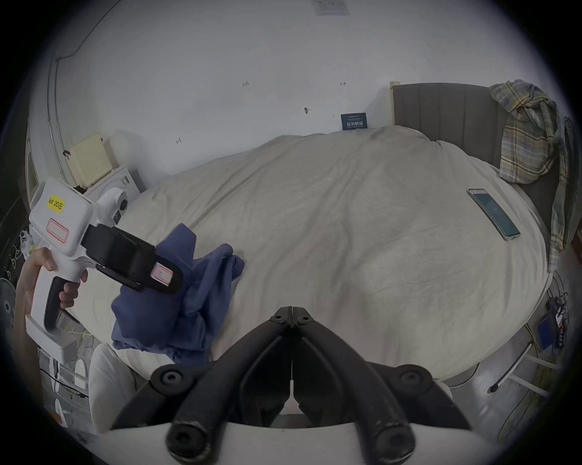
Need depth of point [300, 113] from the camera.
Roughly 94.9 centimetres from the viewpoint.
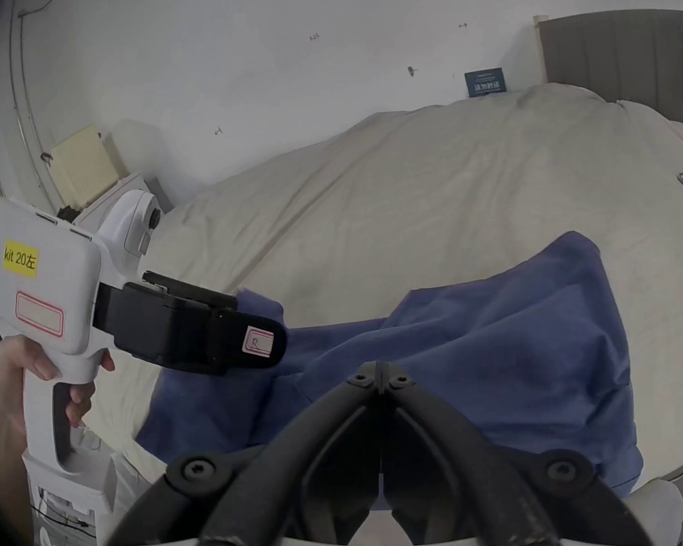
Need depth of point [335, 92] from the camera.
Roughly 95.5 centimetres from the viewpoint.
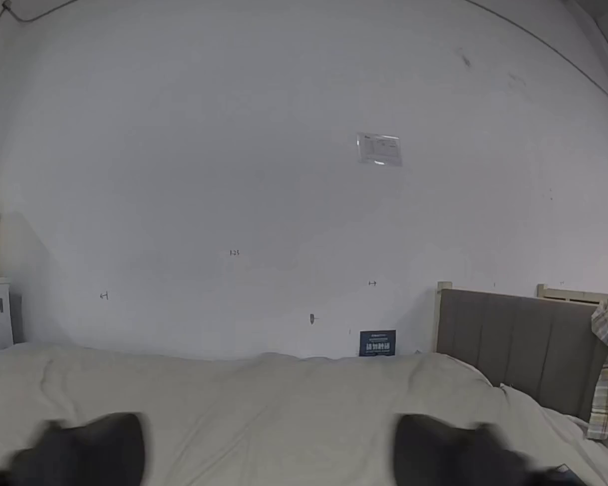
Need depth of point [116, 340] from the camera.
Roughly 107.2 centimetres from the viewpoint.
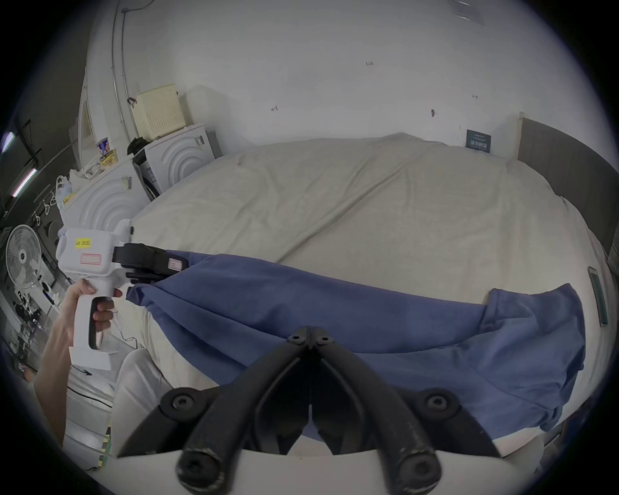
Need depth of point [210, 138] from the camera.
Roughly 130.1 centimetres from the viewpoint.
